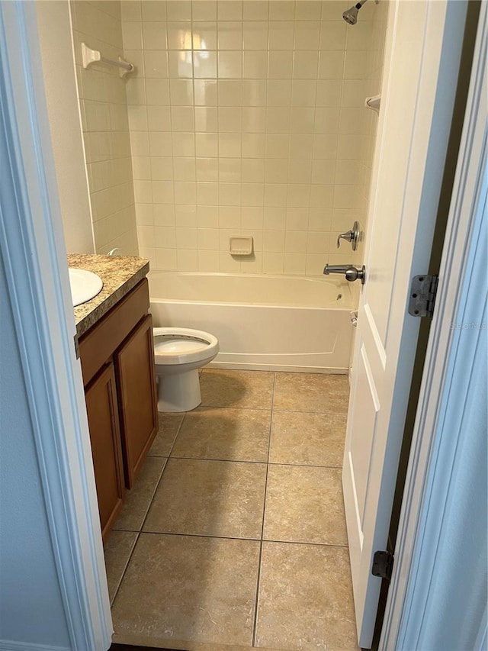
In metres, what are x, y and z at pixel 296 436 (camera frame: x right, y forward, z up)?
(0.26, 2.41, -0.54)

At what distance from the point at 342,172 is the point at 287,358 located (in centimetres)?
127

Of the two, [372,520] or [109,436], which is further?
[109,436]

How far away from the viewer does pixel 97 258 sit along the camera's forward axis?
2.06 m

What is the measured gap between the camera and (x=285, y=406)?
2.68m

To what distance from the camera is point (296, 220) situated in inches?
132

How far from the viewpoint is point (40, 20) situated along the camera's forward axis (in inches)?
79.6

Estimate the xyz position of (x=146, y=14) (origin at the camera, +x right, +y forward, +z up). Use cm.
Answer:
(-59, 298, 187)

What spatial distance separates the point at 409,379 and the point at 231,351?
2.06 m

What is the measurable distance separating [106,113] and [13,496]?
235 centimetres

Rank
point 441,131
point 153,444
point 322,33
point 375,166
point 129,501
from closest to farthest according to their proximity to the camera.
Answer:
point 441,131
point 375,166
point 129,501
point 153,444
point 322,33

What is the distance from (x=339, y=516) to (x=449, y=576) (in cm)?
83

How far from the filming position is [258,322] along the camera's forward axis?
3002 millimetres

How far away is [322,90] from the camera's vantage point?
305cm

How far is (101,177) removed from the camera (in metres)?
2.80

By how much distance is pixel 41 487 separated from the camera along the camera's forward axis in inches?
44.6

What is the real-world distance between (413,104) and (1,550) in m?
1.40

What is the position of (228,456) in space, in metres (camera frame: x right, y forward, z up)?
(-0.07, 2.25, -0.60)

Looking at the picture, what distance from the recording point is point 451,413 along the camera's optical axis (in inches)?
36.9

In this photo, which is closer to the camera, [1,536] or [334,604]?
[1,536]

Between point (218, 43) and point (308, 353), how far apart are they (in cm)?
197

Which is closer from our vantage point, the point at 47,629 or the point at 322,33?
the point at 47,629

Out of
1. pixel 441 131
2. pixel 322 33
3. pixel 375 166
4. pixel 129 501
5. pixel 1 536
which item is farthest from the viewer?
pixel 322 33
